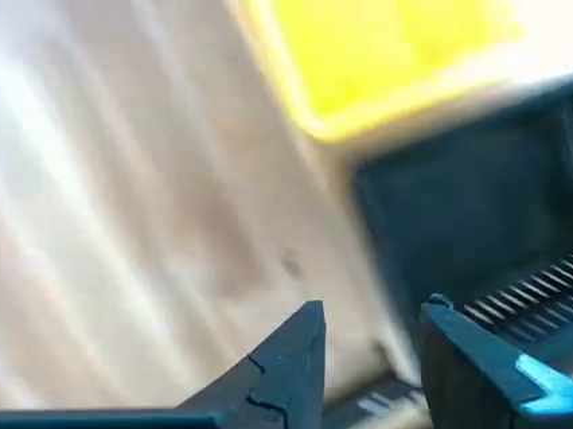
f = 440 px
(1) Is the arm lined up on the yellow basket seen at (367, 58), give or take 1 inch? Reply YES or NO.
Solution: NO.
(2) Is the gripper going to be short of the yellow basket seen at (367, 58) even after moving 20 inches in the direction it points? Reply YES or NO.
Solution: NO.
(3) Determine the axial distance between the fingertips and the black basket seen at (529, 210).
Solution: 8.0 inches.
(4) Tell me if the tool tip is pointed at the black basket seen at (529, 210) with no more than 2 inches of miss. Reply YES or NO.
Solution: NO.
